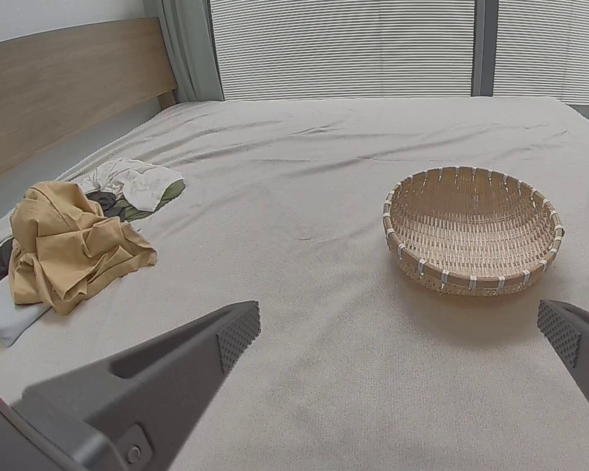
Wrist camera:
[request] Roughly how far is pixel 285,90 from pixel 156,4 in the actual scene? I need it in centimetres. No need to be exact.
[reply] 82 cm
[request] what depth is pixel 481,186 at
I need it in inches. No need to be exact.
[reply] 19 in
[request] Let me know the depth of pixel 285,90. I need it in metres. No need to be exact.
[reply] 1.48 m
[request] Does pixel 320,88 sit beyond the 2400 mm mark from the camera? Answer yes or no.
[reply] No
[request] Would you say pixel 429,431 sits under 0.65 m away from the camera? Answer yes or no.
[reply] Yes
